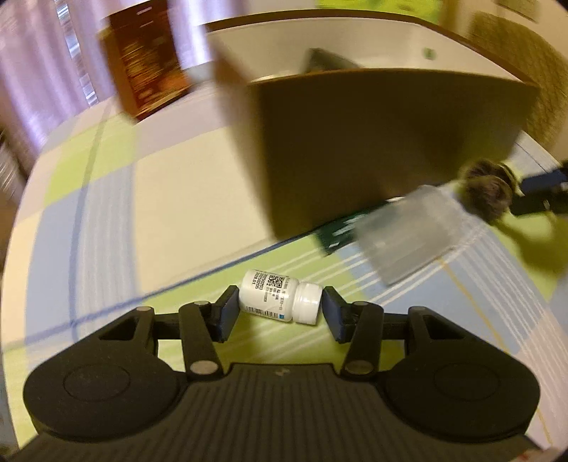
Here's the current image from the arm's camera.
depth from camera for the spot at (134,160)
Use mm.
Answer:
Approx. 272 mm.
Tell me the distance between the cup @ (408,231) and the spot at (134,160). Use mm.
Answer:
Approx. 295 mm.
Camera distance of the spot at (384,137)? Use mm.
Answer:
Approx. 149 mm.
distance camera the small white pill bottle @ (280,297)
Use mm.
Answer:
Approx. 143 mm.
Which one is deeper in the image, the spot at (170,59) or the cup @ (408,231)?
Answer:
The spot at (170,59).
